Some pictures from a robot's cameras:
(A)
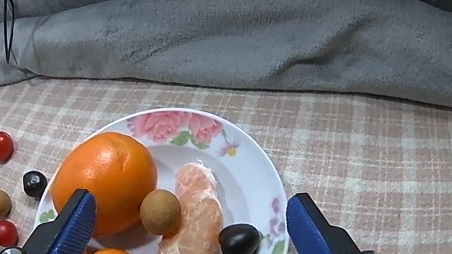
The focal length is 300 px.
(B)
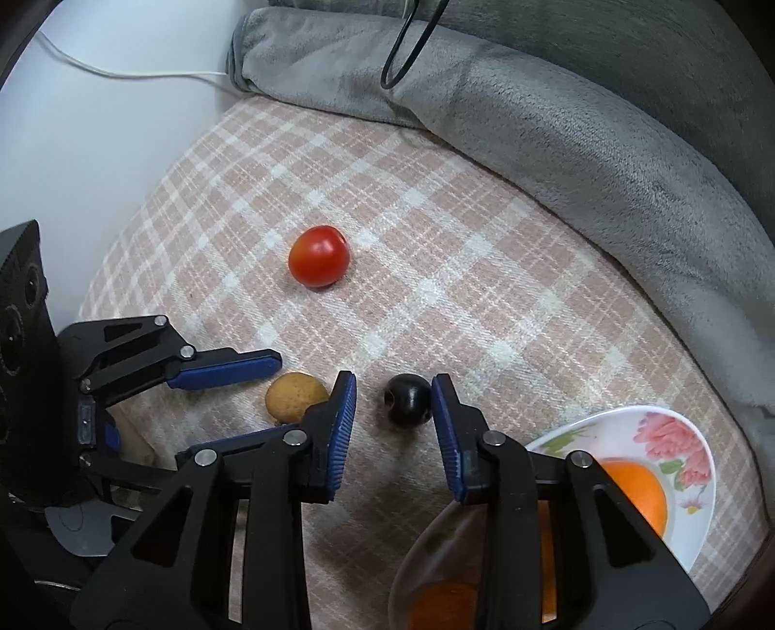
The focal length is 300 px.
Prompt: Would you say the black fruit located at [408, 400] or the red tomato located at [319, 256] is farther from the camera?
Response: the red tomato

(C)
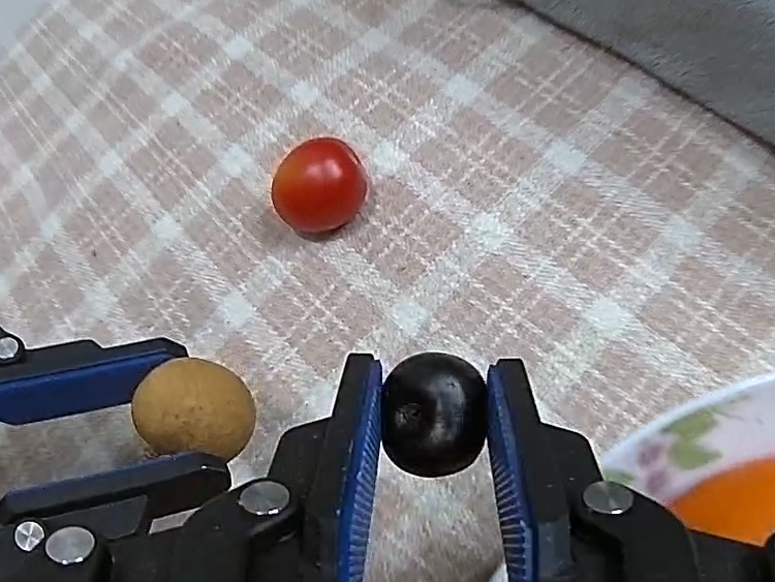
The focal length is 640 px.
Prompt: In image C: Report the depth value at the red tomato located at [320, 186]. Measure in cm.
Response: 20.6 centimetres

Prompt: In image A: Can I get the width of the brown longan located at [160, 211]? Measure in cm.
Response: 2.5 centimetres

